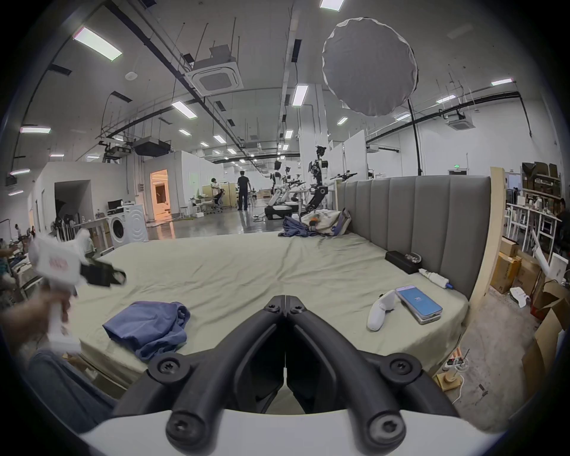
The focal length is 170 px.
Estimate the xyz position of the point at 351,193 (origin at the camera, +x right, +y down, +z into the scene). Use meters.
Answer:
(0.437, -0.232, 1.042)

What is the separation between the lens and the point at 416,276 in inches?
18.68

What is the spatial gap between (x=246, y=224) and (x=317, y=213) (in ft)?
10.360

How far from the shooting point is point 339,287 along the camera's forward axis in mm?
498

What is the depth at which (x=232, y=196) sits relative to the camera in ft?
22.809

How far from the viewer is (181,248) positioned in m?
0.971

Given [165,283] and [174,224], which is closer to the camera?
[165,283]

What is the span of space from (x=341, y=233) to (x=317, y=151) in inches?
86.09

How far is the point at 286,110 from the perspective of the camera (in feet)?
19.511

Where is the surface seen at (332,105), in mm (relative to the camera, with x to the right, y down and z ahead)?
(2007, -5221, 5793)

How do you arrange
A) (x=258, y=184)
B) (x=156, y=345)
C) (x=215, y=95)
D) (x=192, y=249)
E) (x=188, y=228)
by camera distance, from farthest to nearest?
(x=258, y=184) → (x=215, y=95) → (x=188, y=228) → (x=192, y=249) → (x=156, y=345)

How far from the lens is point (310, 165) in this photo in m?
2.867

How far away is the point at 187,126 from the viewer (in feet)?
18.729

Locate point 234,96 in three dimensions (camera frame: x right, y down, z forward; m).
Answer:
(-1.987, -5.192, 5.126)

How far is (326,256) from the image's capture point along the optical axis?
74.3cm

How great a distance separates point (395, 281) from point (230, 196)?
7169 mm

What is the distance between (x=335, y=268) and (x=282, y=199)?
161.99 inches

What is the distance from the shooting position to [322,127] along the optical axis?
557.4 centimetres

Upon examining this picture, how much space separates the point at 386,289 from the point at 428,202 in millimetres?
344

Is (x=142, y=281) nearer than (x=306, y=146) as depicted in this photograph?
Yes

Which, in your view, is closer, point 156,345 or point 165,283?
point 156,345

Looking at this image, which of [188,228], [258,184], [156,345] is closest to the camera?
[156,345]

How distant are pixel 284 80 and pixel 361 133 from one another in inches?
132.71
